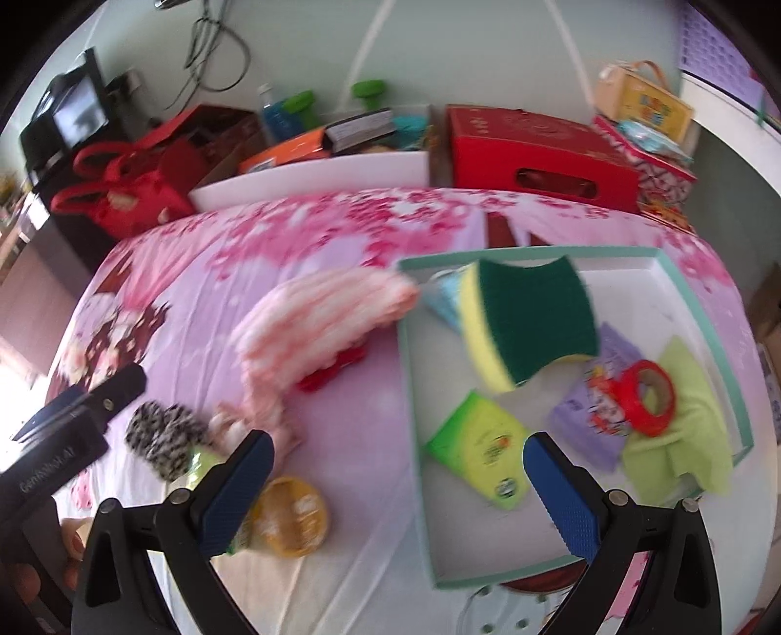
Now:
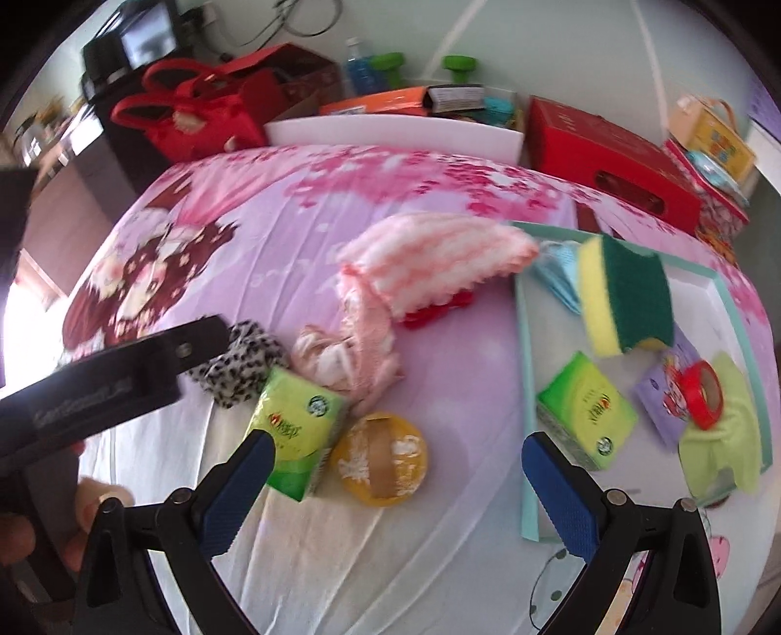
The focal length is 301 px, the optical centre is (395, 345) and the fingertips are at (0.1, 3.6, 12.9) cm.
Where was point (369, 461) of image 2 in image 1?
[278, 519]
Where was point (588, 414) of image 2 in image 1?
[483, 458]
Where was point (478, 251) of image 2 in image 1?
[349, 309]
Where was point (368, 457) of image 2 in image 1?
[277, 516]
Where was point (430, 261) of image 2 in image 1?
[303, 332]
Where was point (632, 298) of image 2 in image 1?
[525, 321]
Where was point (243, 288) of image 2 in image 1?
[176, 370]
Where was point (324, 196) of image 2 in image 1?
[237, 265]
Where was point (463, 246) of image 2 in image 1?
[334, 308]
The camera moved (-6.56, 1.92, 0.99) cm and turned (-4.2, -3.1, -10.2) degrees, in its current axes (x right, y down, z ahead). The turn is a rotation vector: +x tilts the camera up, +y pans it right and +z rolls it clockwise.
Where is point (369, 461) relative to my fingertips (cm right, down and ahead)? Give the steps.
Match in image 1: (278, 519)
Lens distortion: too large to triangulate
Depth ≈ 15.0 cm
Right of the camera ≈ -1.4 cm
Down from the camera ≈ 6.1 cm
Offset = (right, down, depth) − fingertips = (-1.4, 6.1, 15.0) − (0.1, 3.6, 12.9) = (-1.5, 2.5, 2.1) cm
Between the fingers? no
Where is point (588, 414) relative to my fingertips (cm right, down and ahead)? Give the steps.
Match in image 1: (483, 458)
Lens distortion: too large to triangulate
Depth ≈ 14.4 cm
Right of the camera ≈ 11.1 cm
Down from the camera ≈ 4.0 cm
Offset = (right, down, depth) − fingertips = (11.1, 4.0, 14.4) − (0.1, 3.6, 12.9) = (11.0, 0.4, 1.5) cm
Between the fingers? no
